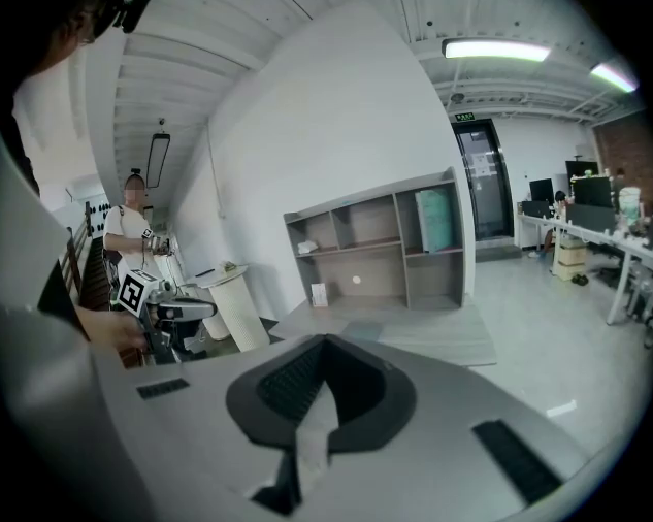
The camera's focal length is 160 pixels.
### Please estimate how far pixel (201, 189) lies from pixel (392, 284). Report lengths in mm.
Somewhere around 2410 mm.

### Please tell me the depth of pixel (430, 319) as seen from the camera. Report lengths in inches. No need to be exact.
23 in or so.

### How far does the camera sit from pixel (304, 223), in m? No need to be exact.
1.00 m or so.

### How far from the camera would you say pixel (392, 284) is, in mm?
843 mm from the camera.

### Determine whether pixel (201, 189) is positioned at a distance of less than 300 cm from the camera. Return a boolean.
True

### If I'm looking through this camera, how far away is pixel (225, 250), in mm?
Roughly 1662 mm from the viewpoint.

